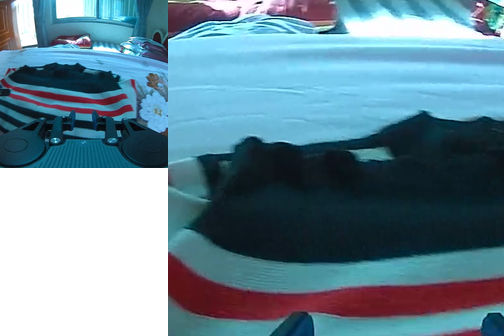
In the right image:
1. What distance separates the bed sheet @ (346, 95) from the camera? Roughly is fine.
It's roughly 40 cm from the lens.
2. Compute the depth of the knitted sweater @ (448, 280) in camera coordinates. Roughly is fine.
About 21 cm.
3. how far away is the spot at (386, 137) from the camera in this shot
Roughly is fine.
Estimated at 33 cm.
4. How far into the scene is the spot at (432, 10), counting from the camera? Roughly is fine.
Somewhere near 160 cm.
5. Please tell me the depth of the spot at (464, 190) as seen from the camera. Roughly is fine.
Somewhere near 28 cm.
